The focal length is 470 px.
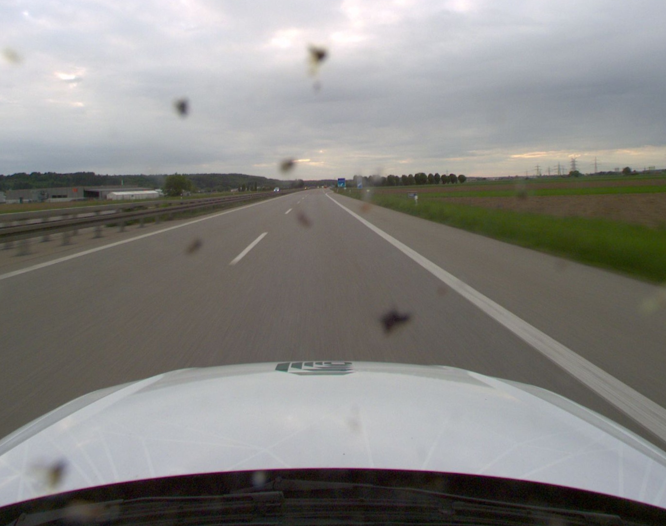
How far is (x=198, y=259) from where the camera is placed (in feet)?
32.1

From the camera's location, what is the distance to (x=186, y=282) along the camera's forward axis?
7.50m

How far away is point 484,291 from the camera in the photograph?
6.79 m

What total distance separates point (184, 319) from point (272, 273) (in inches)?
118

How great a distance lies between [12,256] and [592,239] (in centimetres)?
1295

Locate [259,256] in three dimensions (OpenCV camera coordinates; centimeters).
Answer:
(-161, -17, 1018)

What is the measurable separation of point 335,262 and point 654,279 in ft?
17.2

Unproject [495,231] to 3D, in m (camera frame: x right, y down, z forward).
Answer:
(4.79, -0.99, 14.24)

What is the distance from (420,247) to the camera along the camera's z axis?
11.6 meters

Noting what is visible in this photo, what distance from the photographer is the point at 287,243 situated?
40.9ft

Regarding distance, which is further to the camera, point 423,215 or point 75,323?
point 423,215

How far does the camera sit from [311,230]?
1622cm

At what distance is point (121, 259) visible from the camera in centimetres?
994

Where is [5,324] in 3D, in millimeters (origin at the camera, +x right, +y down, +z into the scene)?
(-3686, 675, 5243)

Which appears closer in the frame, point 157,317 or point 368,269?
point 157,317

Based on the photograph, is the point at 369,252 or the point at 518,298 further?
the point at 369,252

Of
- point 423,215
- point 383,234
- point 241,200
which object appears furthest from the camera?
point 241,200

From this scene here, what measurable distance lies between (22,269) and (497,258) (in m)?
9.21

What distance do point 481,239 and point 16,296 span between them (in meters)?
10.9

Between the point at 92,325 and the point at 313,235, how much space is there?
31.7 feet

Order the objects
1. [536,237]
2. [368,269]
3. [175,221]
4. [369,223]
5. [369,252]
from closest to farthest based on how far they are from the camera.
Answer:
[368,269], [369,252], [536,237], [369,223], [175,221]

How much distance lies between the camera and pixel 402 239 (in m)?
13.3

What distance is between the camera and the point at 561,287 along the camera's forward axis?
23.6ft
